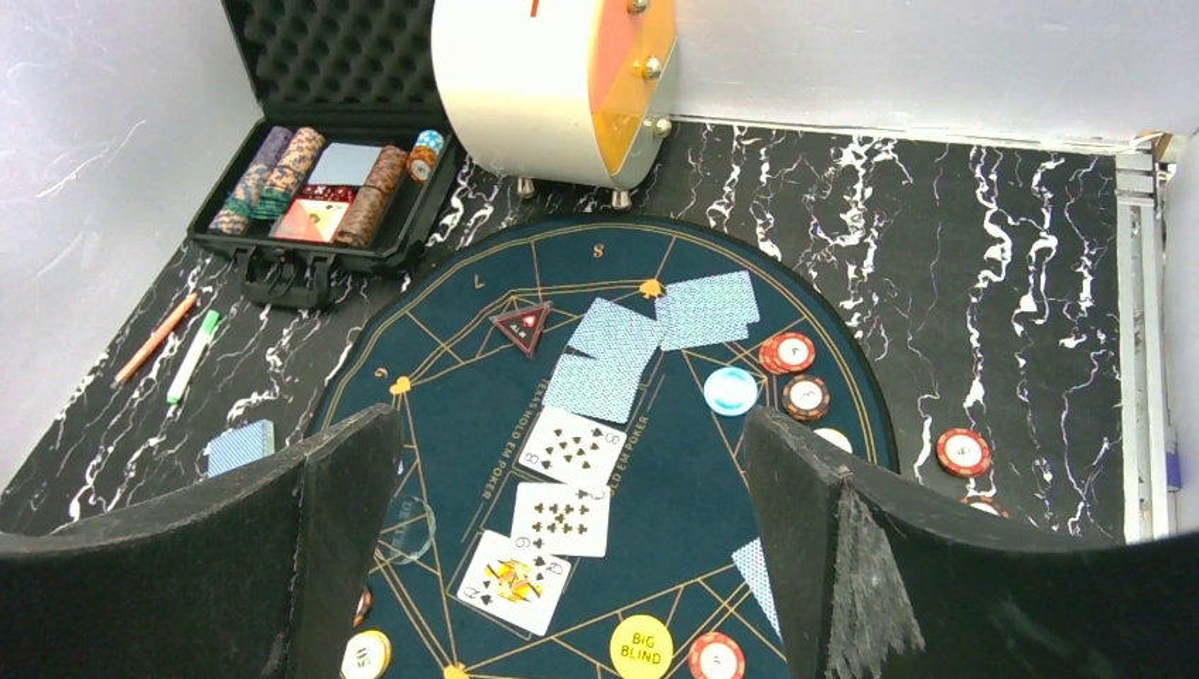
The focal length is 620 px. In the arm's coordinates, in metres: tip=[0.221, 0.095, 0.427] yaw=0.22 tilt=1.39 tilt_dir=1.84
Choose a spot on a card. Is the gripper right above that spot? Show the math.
Card: at (513, 580)
Where the gripper would land: (699, 606)
Gap right in the image ≈ -0.160 m
Gap up in the image ≈ 0.027 m
Image right, in the arm's axes = (cos(yaw), sin(yaw)) = (cos(0.22), sin(0.22)) = (0.976, 0.218)
Image up, in the arm's axes = (-sin(yaw), cos(yaw)) = (-0.218, 0.976)
Move = gap right × image right + gap up × image up = -0.160 × (0.976, 0.218) + 0.027 × (-0.218, 0.976) = (-0.162, -0.009) m
New position = tip + move = (0.221, 0.095) + (-0.162, -0.009) = (0.059, 0.086) m
Length of the move = √((-0.162)² + (-0.009)²) = 0.162 m
Lined up (within 0.02 m)? 0.162 ≥ 0.02, so no
